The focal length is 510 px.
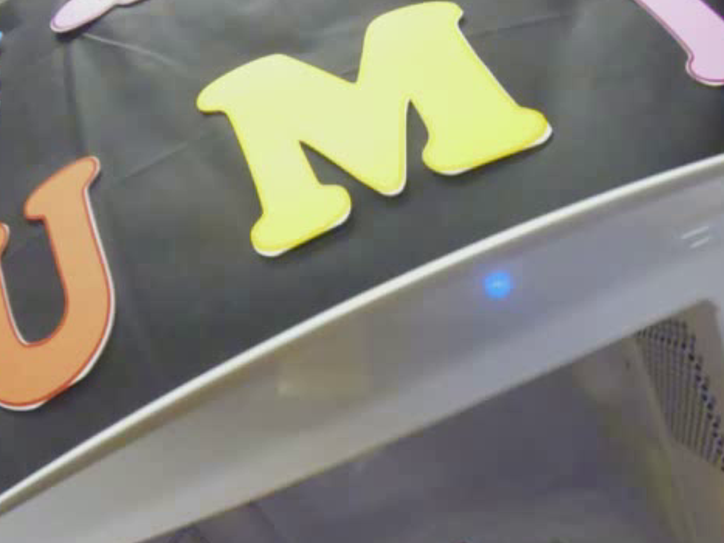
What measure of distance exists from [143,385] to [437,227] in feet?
1.27

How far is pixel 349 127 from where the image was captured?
0.57 m

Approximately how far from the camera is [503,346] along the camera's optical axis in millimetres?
88

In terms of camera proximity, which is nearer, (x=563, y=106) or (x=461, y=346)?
(x=461, y=346)

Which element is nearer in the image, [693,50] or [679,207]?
[679,207]

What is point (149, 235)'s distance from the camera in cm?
55.7

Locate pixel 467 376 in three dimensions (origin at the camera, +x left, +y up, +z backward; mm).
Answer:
(-20, -22, -89)

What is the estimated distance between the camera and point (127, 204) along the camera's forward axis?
56.9 centimetres

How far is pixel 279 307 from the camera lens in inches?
20.95

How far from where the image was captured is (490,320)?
88 millimetres

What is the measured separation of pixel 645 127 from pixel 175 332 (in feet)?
1.99

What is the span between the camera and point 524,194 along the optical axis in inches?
20.62

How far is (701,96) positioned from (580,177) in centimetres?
23.8

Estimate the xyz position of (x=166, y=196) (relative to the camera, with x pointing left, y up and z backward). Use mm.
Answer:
(236, 114, -564)

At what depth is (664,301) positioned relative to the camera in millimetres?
84

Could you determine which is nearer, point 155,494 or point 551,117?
point 155,494

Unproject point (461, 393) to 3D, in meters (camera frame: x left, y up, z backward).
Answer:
(-0.019, -0.026, -0.089)

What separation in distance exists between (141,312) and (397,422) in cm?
52.1

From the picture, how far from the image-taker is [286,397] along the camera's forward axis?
95mm

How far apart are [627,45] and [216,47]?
1.766 feet

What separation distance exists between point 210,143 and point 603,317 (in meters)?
0.58
